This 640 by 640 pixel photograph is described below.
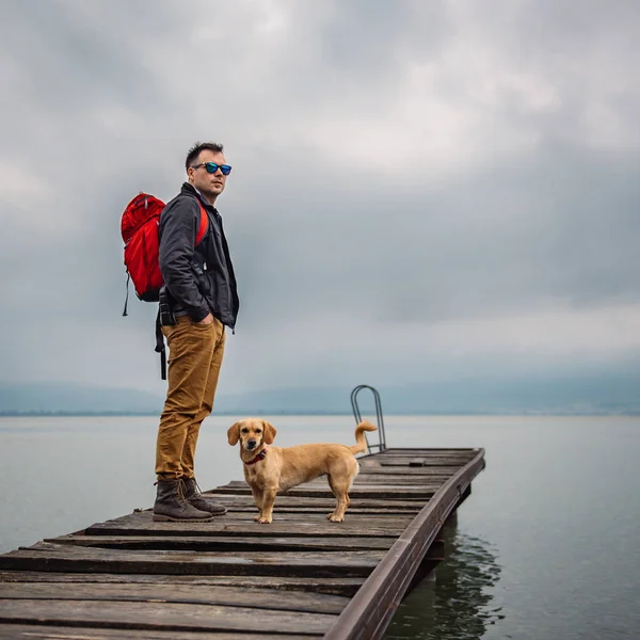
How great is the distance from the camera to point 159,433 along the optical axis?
5195 millimetres

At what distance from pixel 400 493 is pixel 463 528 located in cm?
1142

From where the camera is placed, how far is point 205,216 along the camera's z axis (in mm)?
5391

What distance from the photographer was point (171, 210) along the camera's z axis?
5281 millimetres

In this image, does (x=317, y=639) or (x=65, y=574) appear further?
(x=65, y=574)

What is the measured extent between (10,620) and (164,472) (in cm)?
219

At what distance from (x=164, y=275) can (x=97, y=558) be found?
6.16 ft

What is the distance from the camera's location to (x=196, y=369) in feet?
17.2

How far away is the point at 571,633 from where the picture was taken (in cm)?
905

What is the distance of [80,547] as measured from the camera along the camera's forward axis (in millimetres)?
4605

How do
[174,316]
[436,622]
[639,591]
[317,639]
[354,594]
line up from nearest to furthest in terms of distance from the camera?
[317,639] → [354,594] → [174,316] → [436,622] → [639,591]

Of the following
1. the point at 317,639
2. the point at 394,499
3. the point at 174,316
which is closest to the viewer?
the point at 317,639

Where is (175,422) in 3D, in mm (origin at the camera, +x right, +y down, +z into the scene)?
(-1013, 721, 5242)

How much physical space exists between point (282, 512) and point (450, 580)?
252 inches

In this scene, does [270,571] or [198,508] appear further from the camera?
[198,508]

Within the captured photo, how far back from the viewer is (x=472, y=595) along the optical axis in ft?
35.0

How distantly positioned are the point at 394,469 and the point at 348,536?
5.63 meters

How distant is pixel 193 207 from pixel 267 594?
2.77 metres

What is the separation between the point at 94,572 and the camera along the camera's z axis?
13.5 feet

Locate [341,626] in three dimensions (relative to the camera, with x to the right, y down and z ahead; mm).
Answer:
(85, 1189, 2900)

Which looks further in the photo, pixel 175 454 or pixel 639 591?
pixel 639 591

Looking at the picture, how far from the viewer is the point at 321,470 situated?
5734 mm

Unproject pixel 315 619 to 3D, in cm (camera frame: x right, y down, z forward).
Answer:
(-2, 125, 314)
